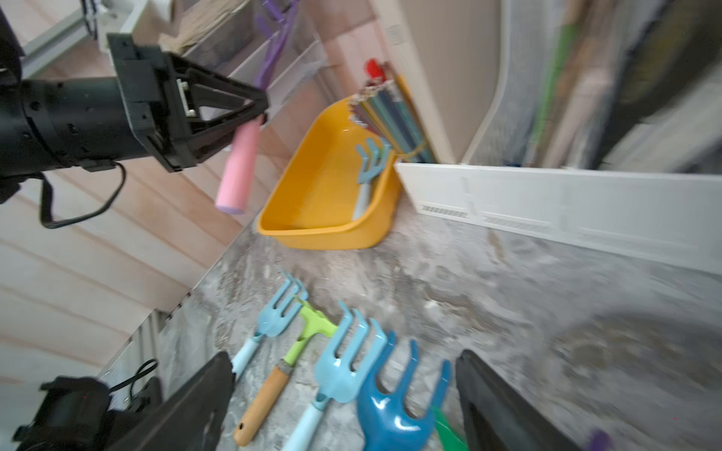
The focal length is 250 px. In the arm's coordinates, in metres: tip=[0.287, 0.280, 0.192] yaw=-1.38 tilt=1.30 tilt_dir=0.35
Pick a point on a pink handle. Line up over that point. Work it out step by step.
Pink handle: pixel (234, 190)
Going straight down, the gripper lands at: (461, 437)
Offset right in the picture ≈ -0.104 m
Offset up in the picture ≈ 0.143 m
Picture right, in the arm's axes = (cos(yaw), sin(yaw)) = (cos(-1.38), sin(-1.38)) = (0.190, -0.982)
Picture up, in the arm's axes = (-sin(yaw), cos(yaw)) = (0.982, 0.190)
Move = offset right × picture right + offset up × picture up = -0.104 × (0.190, -0.982) + 0.143 × (0.982, 0.190) = (0.121, 0.129) m
New position = tip + move = (0.287, 0.280) + (0.121, 0.129) = (0.408, 0.409) m
Distance to move = √(0.121² + 0.129²) = 0.177 m
Lined up already (within 0.02 m)? 0.177 ≥ 0.02, so no
